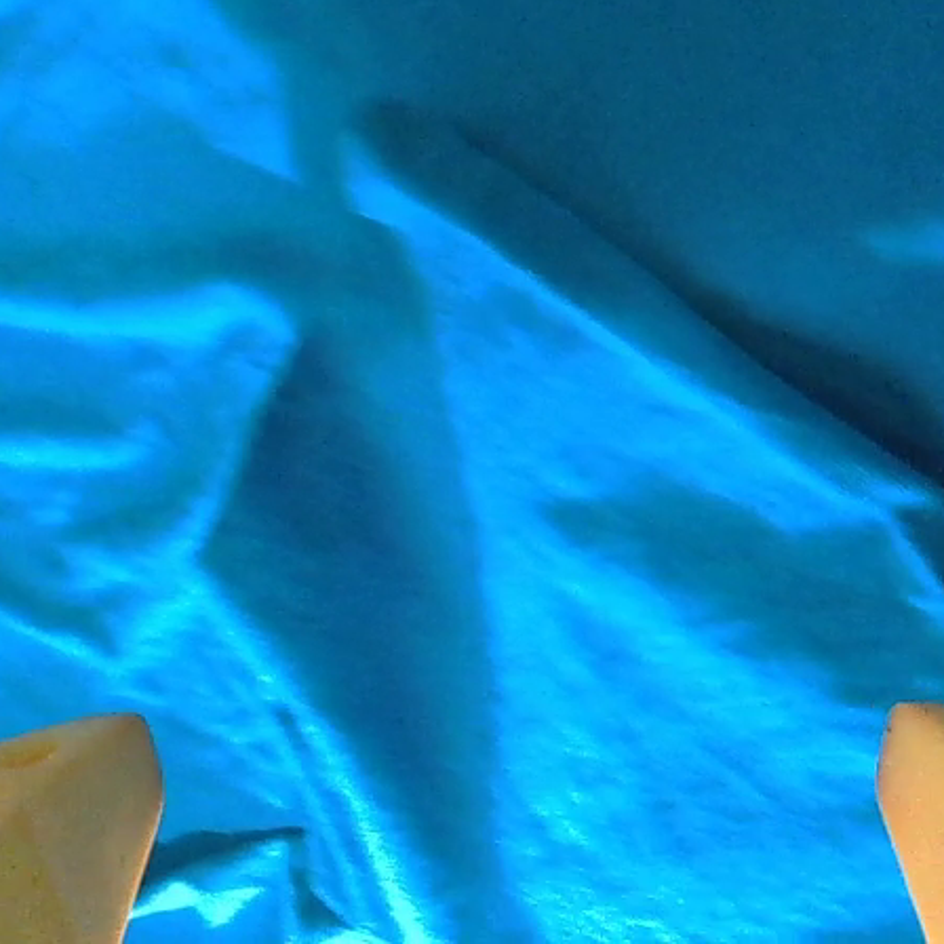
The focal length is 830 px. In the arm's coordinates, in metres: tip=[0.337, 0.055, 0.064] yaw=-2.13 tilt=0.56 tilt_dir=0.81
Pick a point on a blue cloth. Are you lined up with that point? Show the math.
Blue cloth: pixel (515, 517)
Spot straight below the gripper: (663, 586)
Error right in the image ≈ -0.025 m
Error up in the image ≈ 0.007 m
Image right, in the arm's axes = (cos(yaw), sin(yaw)) = (cos(-2.13), sin(-2.13)) = (-0.531, -0.848)
Image up, in the arm's axes = (-sin(yaw), cos(yaw)) = (0.848, -0.531)
Move = error right × image right + error up × image up = -0.025 × (-0.531, -0.848) + 0.007 × (0.848, -0.531) = (0.019, 0.017) m
Goal = tip + move = (0.337, 0.055) + (0.019, 0.017) = (0.356, 0.072) m
Length of the move = √(0.019² + 0.017²) = 0.025 m
Lined up (within 0.02 m)? 0.025 ≥ 0.02, so no
